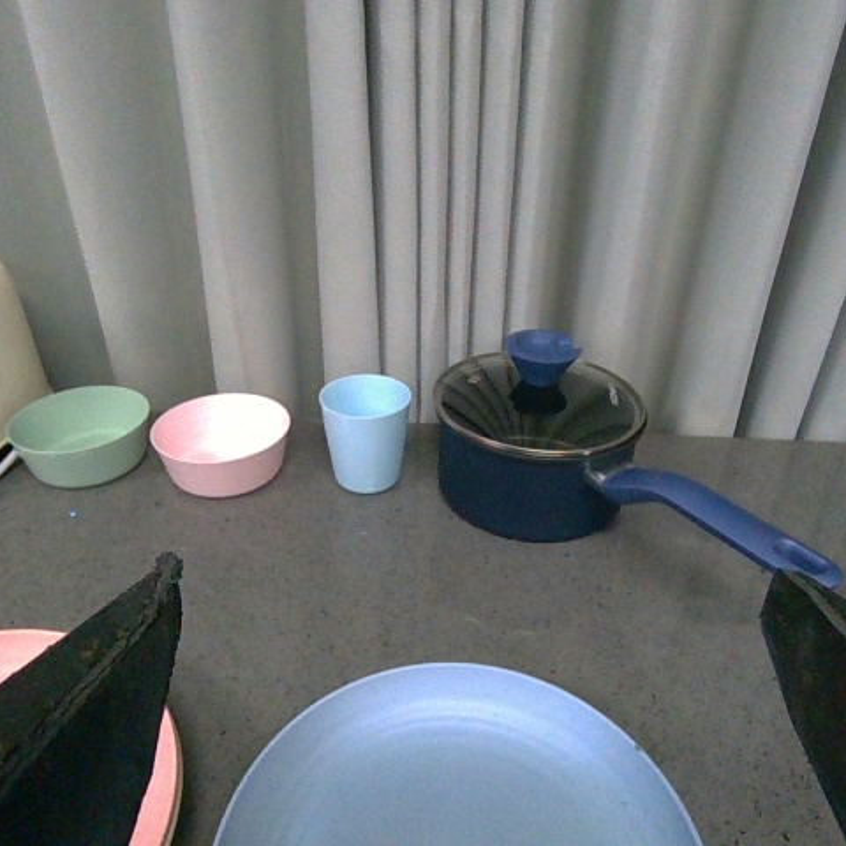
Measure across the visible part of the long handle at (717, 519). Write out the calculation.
Actual span ≈ 16.2 cm
Edge pixels: (607, 471), (841, 573)
Span in the image = sqrt((841 - 607)^2 + (573 - 471)^2) = 255 px
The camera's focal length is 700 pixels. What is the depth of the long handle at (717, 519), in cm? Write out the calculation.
Depth = focal length * actual span / span in the image = 700 * 16.2 / 255 = 44.5 cm
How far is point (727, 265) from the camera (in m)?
0.60
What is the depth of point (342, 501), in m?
0.57
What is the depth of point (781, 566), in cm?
37.2
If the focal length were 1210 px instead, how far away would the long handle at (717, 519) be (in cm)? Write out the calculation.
Depth = focal length * actual span / span in the image = 1210 * 16.2 / 255 = 76.9 cm
